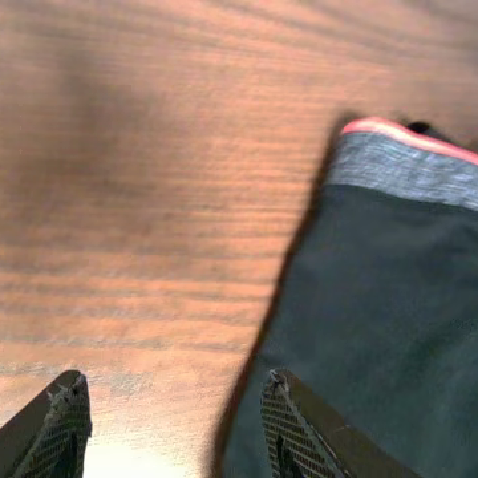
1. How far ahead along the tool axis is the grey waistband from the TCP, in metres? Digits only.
0.19
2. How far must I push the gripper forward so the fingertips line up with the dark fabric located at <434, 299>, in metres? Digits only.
0.15
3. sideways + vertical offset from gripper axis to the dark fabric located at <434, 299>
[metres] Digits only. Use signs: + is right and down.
0.16, 0.08
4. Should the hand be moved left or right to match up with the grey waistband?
right
